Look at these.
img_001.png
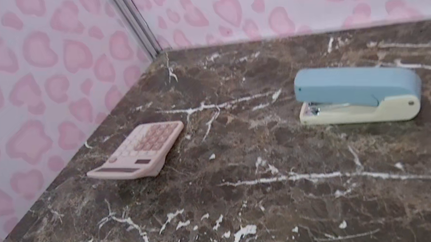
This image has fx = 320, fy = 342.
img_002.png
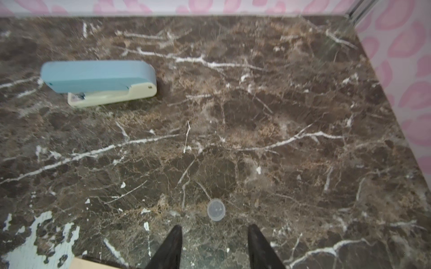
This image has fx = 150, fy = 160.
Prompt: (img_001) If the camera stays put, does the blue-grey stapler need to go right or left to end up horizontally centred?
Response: Left

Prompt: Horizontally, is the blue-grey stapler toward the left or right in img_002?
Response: Left

